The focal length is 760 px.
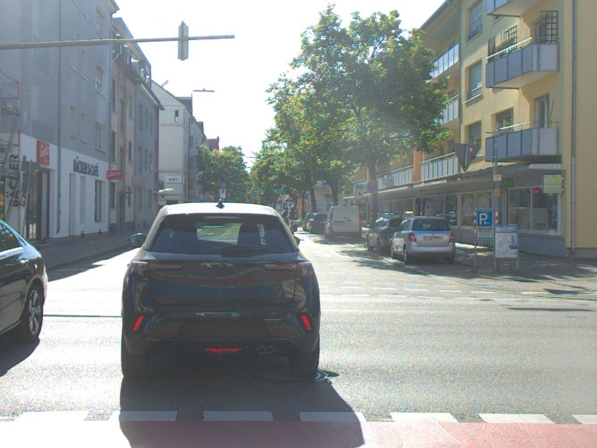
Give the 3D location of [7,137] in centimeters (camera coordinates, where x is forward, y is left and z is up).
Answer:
(2535, 984, 279)

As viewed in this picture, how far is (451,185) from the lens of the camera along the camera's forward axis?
41814 millimetres

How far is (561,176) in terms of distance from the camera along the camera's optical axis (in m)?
26.9

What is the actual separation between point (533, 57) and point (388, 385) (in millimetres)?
22620

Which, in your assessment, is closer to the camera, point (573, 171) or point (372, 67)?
point (573, 171)

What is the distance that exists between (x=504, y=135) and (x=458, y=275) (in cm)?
1058

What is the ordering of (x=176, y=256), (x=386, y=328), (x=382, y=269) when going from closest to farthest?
(x=176, y=256)
(x=386, y=328)
(x=382, y=269)

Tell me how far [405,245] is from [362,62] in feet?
31.4

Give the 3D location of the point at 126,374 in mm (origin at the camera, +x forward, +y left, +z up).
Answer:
(6272, 1426, -1189)

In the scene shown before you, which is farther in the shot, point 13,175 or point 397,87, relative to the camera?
point 397,87

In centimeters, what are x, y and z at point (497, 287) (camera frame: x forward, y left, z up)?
(1722, -440, -134)

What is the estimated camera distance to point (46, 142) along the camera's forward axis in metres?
28.4

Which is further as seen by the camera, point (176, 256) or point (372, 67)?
point (372, 67)

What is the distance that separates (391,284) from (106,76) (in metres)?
28.2

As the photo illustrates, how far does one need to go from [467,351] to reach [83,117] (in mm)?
30545

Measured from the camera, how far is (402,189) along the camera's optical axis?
51.6 meters

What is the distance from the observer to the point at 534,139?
27.0 m

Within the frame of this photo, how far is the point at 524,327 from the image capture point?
10133 millimetres

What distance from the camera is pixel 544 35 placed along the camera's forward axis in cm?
2713

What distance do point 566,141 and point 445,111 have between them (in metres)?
15.8

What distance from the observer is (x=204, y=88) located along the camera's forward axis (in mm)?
48180

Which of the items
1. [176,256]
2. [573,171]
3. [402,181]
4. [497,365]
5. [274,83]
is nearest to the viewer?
[176,256]

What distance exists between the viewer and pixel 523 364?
25.2ft
